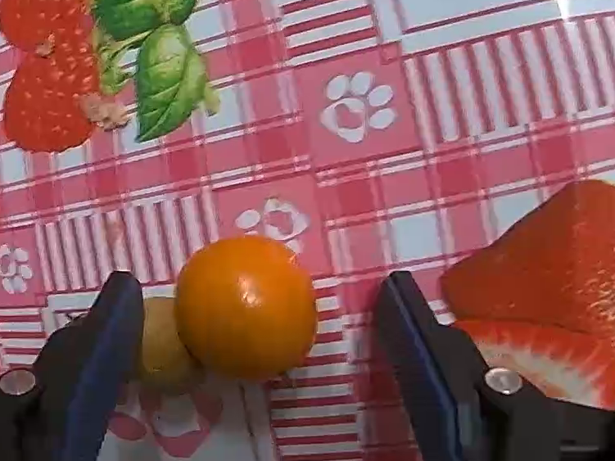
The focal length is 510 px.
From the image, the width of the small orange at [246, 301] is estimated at 33 millimetres.
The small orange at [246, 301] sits 111 millimetres from the camera.
